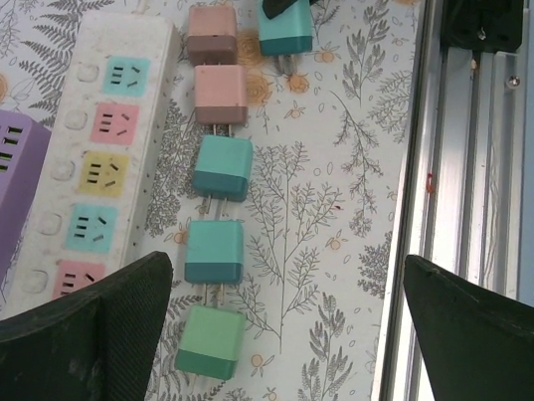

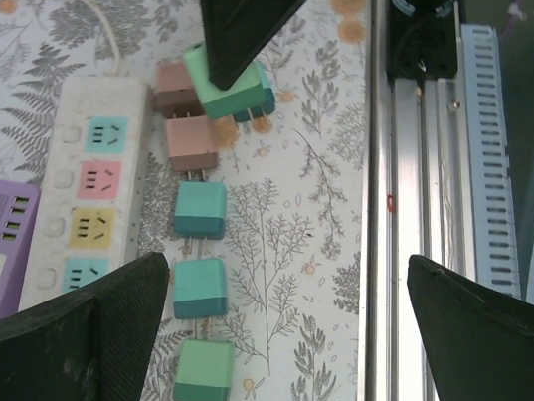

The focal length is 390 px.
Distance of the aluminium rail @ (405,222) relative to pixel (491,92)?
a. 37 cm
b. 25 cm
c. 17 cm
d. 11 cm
c
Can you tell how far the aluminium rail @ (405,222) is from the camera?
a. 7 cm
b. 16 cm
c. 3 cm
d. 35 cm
d
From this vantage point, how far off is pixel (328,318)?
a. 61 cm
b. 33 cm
b
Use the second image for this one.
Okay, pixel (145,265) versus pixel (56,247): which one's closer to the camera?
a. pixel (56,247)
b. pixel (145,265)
b
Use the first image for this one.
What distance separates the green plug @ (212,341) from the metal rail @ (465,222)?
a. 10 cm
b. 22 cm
b
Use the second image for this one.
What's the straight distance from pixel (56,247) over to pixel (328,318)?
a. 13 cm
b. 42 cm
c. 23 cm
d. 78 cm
c
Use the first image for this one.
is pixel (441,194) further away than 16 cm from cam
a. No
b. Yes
b
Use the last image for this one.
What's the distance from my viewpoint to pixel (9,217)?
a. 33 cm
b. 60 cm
a
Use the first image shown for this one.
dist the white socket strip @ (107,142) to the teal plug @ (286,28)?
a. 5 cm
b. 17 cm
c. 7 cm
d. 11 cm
b
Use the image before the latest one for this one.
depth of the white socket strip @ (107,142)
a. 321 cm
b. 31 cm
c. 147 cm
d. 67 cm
b
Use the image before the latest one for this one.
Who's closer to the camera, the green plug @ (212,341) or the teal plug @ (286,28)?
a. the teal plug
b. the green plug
b
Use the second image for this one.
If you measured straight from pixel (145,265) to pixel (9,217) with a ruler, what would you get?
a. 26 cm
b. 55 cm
a
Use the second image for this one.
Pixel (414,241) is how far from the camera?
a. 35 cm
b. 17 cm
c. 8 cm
a
